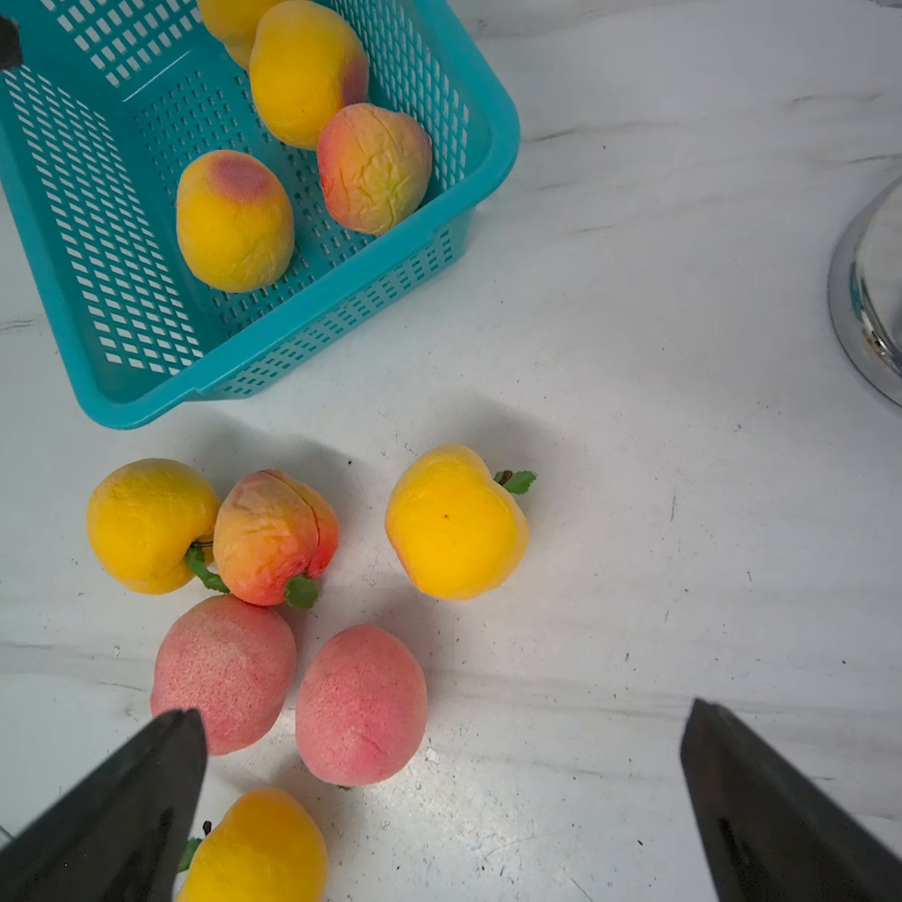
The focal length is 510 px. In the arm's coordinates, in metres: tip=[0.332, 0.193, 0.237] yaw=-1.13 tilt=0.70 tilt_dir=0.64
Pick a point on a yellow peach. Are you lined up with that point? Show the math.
Yellow peach: pixel (234, 208)
Going straight down, the gripper lands at: (501, 625)
Error right in the image ≈ -0.151 m
Error up in the image ≈ 0.229 m
Image right, in the arm's axes = (cos(yaw), sin(yaw)) = (cos(-1.13), sin(-1.13)) = (0.427, -0.904)
Image up, in the arm's axes = (-sin(yaw), cos(yaw)) = (0.904, 0.427)
Move = error right × image right + error up × image up = -0.151 × (0.427, -0.904) + 0.229 × (0.904, 0.427) = (0.143, 0.234) m
Goal = tip + move = (0.332, 0.193) + (0.143, 0.234) = (0.475, 0.427) m
Length of the move = √(0.143² + 0.234²) = 0.274 m
Lined up (within 0.02 m)? 0.274 ≥ 0.02, so no
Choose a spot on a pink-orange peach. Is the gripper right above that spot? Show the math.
Pink-orange peach: pixel (364, 687)
Going straight down, the gripper lands at: (501, 625)
Error right in the image ≈ -0.066 m
Error up in the image ≈ -0.023 m
Image right, in the arm's axes = (cos(yaw), sin(yaw)) = (cos(-1.13), sin(-1.13)) = (0.427, -0.904)
Image up, in the arm's axes = (-sin(yaw), cos(yaw)) = (0.904, 0.427)
Move = error right × image right + error up × image up = -0.066 × (0.427, -0.904) + (-0.023) × (0.904, 0.427) = (-0.049, 0.050) m
Goal = tip + move = (0.332, 0.193) + (-0.049, 0.050) = (0.283, 0.243) m
Length of the move = √((-0.049)² + 0.050²) = 0.070 m
Lined up (within 0.02 m)? 0.070 ≥ 0.02, so no
